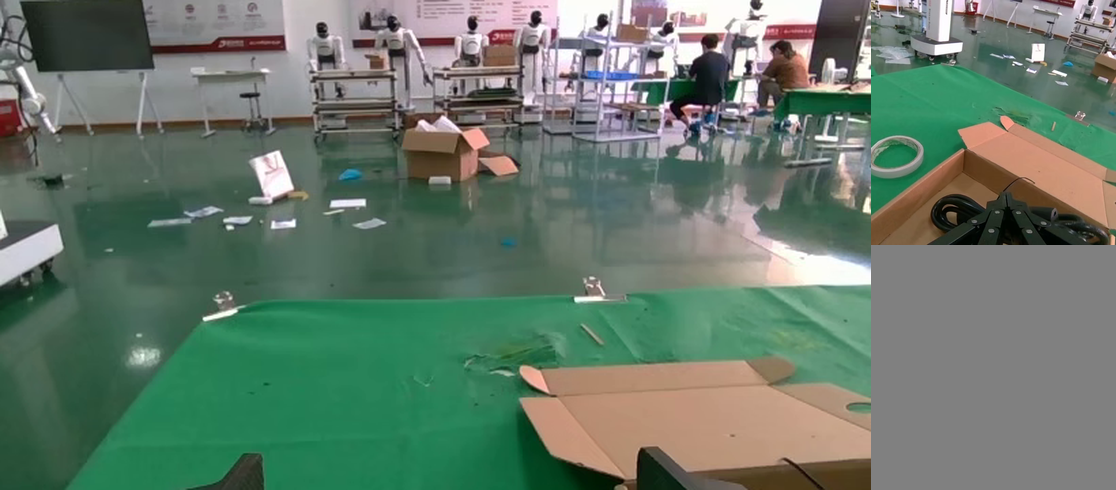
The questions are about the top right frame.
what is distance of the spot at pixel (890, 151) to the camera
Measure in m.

0.368

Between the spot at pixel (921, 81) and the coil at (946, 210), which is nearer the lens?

coil at (946, 210)

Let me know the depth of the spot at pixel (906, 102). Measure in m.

0.519

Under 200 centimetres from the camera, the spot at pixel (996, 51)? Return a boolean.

False

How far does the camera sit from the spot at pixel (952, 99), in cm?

57.7

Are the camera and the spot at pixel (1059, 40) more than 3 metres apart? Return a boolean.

True

